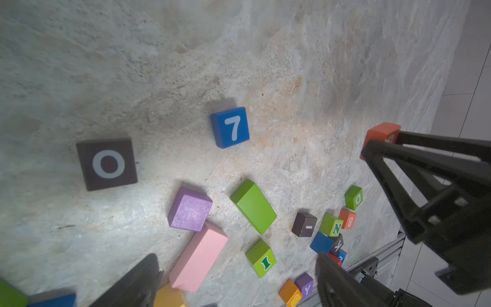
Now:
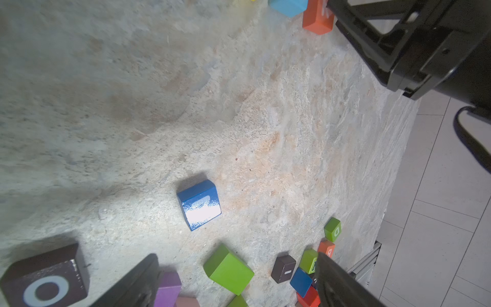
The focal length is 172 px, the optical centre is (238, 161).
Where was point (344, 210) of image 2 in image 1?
[365, 181]
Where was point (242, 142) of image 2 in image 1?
[268, 79]
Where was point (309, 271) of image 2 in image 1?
[330, 234]
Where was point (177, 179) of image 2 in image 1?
[211, 101]
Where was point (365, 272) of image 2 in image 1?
[389, 262]
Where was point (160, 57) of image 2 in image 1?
out of view
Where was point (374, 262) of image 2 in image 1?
[398, 254]
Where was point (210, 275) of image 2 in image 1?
[237, 202]
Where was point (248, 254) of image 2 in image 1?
[271, 200]
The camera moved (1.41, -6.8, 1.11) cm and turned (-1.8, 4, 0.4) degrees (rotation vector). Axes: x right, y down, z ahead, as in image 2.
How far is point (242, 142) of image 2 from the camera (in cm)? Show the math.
Match in image 1: (268, 79)
Lens distortion: small, but non-square pixels can throw off triangulation
Depth by eye ≈ 16.4 cm
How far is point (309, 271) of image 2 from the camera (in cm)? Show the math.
Match in image 1: (330, 234)
Lens distortion: small, but non-square pixels can throw off triangulation
Depth by eye ≈ 27.7 cm
